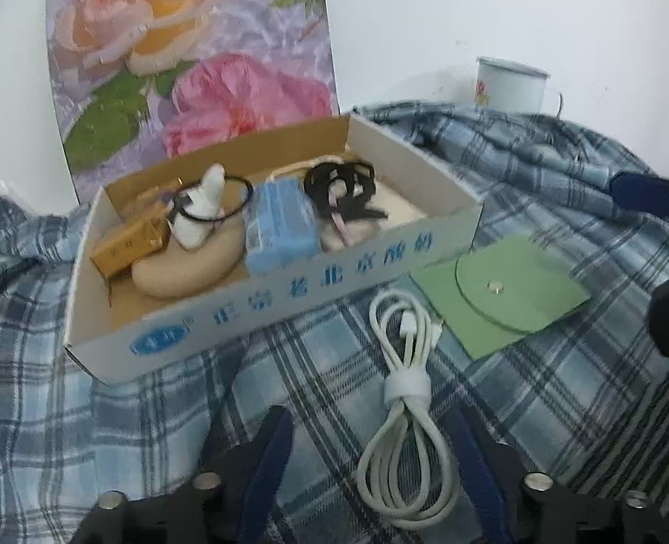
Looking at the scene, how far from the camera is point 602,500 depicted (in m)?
0.052

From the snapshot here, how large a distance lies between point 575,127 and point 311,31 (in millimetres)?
348

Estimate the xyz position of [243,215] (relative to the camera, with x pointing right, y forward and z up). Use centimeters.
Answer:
(-6.1, 23.1, 3.9)

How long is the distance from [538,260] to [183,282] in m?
0.227

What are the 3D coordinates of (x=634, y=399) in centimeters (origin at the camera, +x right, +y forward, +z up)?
(15.6, 12.4, -6.1)

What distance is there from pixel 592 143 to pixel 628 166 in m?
0.057

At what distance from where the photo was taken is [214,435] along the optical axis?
0.459ft

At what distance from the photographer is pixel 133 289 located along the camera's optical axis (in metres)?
0.210

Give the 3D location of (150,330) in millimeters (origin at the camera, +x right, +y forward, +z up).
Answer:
(-87, 147, -24)

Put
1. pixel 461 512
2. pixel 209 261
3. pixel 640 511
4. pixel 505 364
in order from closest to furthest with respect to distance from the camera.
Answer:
pixel 640 511 → pixel 461 512 → pixel 505 364 → pixel 209 261

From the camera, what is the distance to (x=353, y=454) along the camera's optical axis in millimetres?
130

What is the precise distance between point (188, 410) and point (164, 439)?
0.061 ft

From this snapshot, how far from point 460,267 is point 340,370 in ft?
0.325

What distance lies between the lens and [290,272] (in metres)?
0.163

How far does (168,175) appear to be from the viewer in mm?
279

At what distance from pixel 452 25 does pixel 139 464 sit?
1.976ft

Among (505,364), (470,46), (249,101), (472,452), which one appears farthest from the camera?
(470,46)

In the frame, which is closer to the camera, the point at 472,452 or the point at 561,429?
the point at 472,452

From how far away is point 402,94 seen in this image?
0.467 m

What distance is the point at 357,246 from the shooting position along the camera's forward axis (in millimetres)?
172

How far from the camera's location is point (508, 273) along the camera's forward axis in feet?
0.653

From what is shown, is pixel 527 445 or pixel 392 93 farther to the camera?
pixel 392 93

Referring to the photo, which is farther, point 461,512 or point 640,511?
point 461,512
